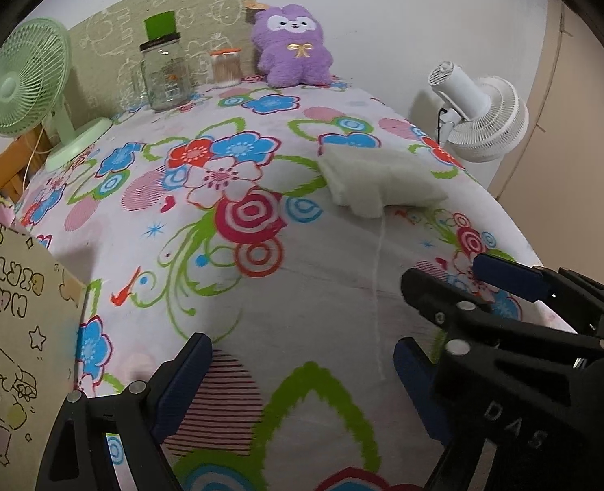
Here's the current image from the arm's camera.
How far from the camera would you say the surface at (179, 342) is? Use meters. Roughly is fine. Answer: 0.11 m
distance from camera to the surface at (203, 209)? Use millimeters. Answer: 174 mm
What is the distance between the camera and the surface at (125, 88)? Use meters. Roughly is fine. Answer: 0.37 m
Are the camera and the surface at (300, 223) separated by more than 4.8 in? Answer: Yes
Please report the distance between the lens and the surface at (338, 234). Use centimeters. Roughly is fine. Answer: 16 cm
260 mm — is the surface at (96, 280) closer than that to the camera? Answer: Yes
